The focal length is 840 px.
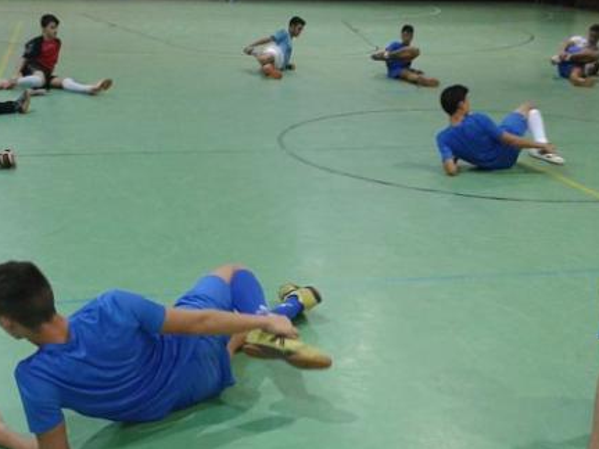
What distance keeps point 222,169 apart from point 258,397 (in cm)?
364

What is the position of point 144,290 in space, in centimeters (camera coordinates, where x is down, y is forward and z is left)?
(36, 454, 84)

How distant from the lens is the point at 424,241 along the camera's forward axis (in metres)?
5.44

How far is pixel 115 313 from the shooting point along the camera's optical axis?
9.67 feet

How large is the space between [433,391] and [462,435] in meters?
0.34

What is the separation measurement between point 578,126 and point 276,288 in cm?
569

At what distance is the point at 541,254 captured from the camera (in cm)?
527

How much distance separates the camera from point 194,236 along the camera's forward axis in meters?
5.40

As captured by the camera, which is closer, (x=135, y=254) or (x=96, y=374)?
(x=96, y=374)

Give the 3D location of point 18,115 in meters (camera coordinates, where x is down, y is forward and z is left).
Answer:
(-1.16, 8.88, 3.00)

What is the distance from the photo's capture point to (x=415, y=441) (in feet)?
10.7

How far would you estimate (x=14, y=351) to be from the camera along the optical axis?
12.7 ft

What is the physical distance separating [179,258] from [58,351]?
212 cm

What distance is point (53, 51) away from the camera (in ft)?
33.9

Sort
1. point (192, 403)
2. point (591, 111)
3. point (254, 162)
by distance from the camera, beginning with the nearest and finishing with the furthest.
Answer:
1. point (192, 403)
2. point (254, 162)
3. point (591, 111)

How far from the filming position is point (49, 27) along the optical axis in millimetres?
10107

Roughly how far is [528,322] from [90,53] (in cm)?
1039

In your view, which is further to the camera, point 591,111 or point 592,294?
point 591,111

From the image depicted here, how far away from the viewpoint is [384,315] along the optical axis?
4.34 metres

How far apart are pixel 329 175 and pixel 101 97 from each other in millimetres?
4109

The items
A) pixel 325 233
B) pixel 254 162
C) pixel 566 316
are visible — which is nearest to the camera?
pixel 566 316

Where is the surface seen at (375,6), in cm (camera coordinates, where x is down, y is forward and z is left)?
(-628, 2405, -217)
